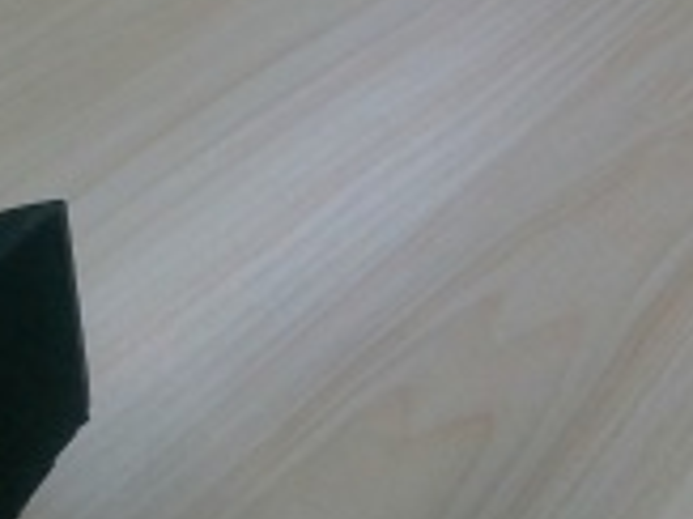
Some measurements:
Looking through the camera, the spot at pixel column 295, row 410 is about 25.2 cm away.
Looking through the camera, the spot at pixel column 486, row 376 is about 25.6 cm away.
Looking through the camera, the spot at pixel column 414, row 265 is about 27.3 cm away.
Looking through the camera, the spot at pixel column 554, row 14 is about 32.6 cm away.
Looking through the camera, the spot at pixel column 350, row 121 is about 30.0 cm away.
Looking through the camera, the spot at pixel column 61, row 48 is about 31.4 cm away.
